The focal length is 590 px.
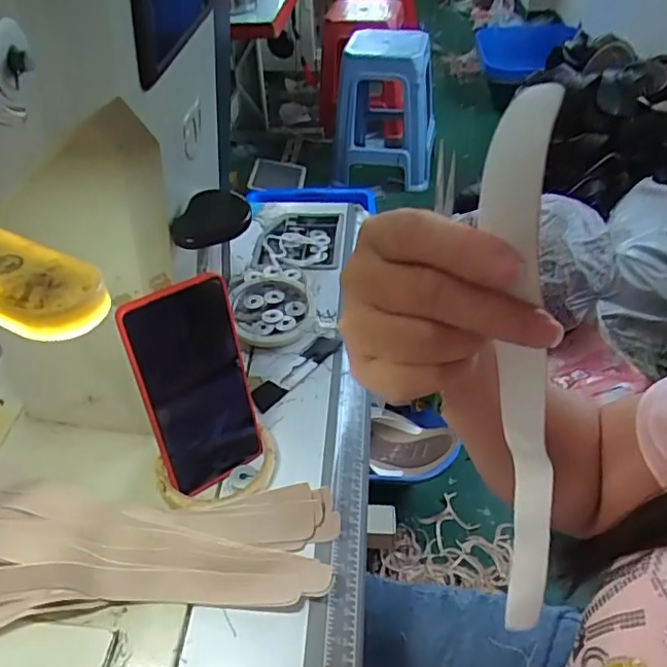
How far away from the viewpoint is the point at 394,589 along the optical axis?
0.559 metres

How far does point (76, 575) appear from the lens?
39.3 centimetres

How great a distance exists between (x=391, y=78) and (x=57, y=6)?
1.866m

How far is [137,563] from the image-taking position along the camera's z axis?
39.8 centimetres

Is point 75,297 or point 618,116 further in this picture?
point 618,116

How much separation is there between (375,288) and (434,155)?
7.049ft

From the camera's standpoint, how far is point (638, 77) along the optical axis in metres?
1.645

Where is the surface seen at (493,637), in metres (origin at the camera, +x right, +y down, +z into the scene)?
(0.134, 0.254, 0.491)

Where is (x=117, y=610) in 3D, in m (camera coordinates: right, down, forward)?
(-0.143, 0.184, 0.390)

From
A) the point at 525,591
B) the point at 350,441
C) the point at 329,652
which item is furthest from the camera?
the point at 350,441

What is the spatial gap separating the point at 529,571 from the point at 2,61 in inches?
13.66

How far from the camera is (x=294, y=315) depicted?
0.600 meters

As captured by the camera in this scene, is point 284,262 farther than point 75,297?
Yes

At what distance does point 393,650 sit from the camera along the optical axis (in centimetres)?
50.4

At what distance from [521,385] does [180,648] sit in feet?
0.945

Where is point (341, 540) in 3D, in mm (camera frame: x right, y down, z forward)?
(6, 156, 442)

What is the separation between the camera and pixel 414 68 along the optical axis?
1.845m

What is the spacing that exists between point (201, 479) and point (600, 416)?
0.304m

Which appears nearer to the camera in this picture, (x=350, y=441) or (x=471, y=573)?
(x=350, y=441)

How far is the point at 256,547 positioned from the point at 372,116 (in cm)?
202.8

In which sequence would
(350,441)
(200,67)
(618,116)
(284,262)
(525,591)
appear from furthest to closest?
(618,116), (284,262), (350,441), (200,67), (525,591)

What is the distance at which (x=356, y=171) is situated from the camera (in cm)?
223.9

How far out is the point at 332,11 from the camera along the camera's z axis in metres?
2.096
